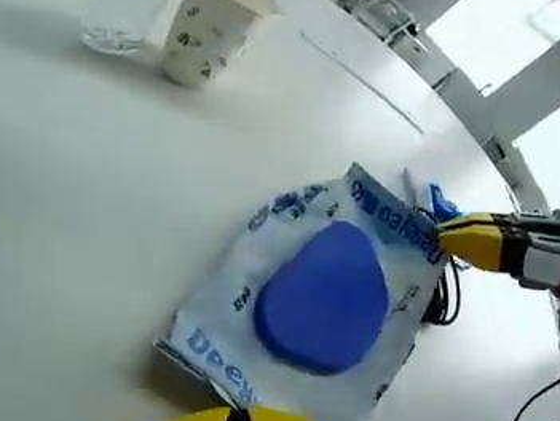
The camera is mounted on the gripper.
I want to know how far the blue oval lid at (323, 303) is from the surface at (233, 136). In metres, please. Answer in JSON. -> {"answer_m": 0.126}
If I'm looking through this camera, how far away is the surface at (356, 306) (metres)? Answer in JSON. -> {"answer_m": 0.194}
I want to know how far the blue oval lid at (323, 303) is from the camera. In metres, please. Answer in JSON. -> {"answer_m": 0.179}
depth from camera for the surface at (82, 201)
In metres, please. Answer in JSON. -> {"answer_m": 0.136}
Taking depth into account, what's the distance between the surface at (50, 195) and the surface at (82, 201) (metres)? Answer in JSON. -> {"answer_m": 0.016}
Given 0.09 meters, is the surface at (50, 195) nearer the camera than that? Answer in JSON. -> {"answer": false}
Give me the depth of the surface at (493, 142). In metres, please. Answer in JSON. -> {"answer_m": 2.001}
